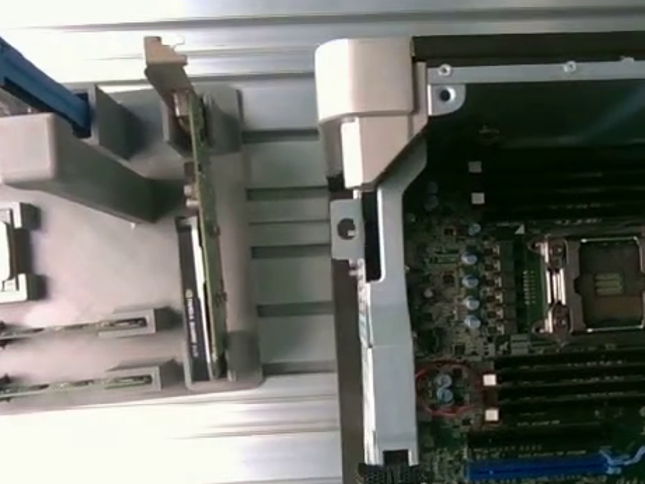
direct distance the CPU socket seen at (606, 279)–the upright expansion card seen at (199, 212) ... 25.9 centimeters
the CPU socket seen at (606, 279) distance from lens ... 34.8 centimeters
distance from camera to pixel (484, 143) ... 34.3 centimeters
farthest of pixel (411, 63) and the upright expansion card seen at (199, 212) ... the upright expansion card seen at (199, 212)
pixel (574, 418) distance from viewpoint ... 34.3 centimeters
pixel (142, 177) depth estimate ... 36.9 centimeters
